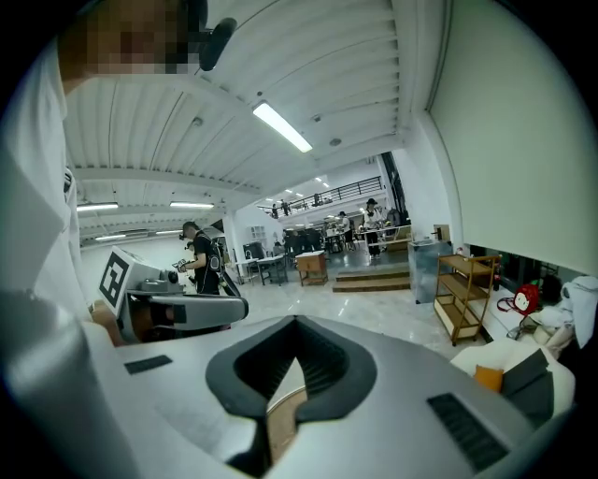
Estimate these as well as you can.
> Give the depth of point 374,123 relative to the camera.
about 1824 millimeters
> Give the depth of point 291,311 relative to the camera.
about 2202 millimeters
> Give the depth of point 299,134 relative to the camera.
about 1600 millimeters
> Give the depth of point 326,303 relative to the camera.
about 2240 millimeters
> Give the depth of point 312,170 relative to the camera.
about 3103 millimeters
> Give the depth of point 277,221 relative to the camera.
about 5490 millimeters
